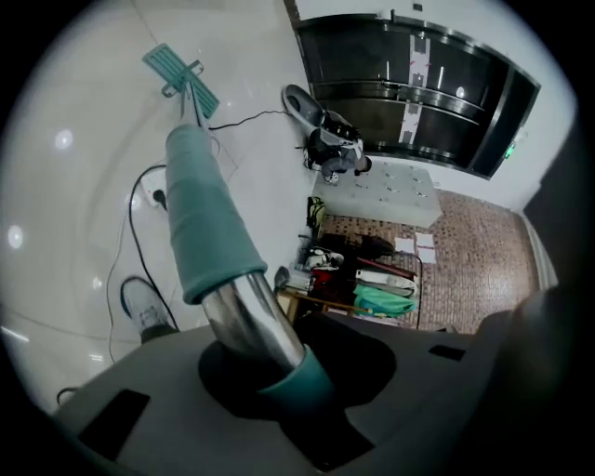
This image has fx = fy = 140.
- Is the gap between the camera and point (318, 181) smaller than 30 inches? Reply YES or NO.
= NO.
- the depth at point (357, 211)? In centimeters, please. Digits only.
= 189.0
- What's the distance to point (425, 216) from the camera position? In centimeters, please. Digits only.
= 152.7
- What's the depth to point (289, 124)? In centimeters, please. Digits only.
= 100.4
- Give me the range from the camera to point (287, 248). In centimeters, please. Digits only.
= 132.4
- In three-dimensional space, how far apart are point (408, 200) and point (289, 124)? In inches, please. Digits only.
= 67.7
